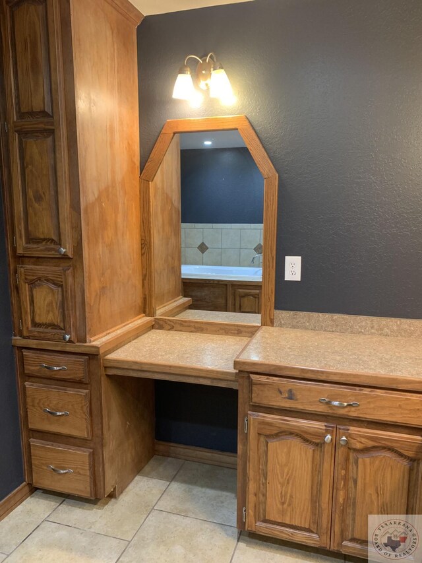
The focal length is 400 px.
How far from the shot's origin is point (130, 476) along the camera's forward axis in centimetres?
211

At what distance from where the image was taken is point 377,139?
181 cm

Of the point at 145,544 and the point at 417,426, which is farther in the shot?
the point at 145,544

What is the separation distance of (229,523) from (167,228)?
1.46 meters

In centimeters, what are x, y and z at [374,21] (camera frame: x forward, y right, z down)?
(175, 71, -112)

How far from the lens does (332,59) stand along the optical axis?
5.97 ft

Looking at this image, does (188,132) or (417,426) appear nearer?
(417,426)

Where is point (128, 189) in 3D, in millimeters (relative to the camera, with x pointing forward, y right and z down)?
(2045, -415, -463)

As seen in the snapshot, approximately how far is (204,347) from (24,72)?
4.63 ft

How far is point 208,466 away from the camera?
89.5 inches

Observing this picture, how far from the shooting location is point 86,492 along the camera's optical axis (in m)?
1.86

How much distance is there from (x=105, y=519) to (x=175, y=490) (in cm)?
37

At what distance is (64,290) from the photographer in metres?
1.76

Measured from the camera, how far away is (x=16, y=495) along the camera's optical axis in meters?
1.91

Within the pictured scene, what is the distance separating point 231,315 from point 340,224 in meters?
0.71

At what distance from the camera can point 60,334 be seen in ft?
5.91

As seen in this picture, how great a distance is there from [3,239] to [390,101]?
1.80 metres

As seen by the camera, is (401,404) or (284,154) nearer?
(401,404)

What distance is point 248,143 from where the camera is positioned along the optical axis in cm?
195

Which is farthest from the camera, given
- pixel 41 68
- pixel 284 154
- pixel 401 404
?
pixel 284 154

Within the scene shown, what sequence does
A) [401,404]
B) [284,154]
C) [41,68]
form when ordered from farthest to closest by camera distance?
[284,154] → [41,68] → [401,404]

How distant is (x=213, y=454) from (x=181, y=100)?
1.90 meters

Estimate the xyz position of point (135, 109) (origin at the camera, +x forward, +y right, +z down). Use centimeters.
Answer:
(208, -39, -88)
